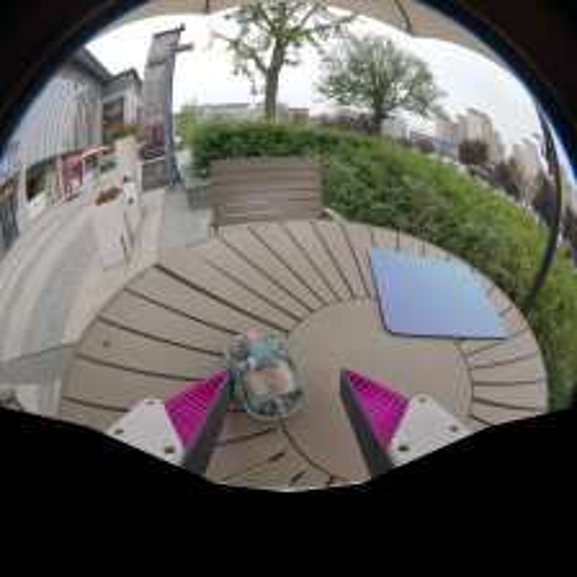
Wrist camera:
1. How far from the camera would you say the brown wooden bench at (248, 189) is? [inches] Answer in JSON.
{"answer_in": 34.3}
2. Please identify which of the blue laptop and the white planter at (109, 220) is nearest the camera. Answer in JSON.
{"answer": "blue laptop"}
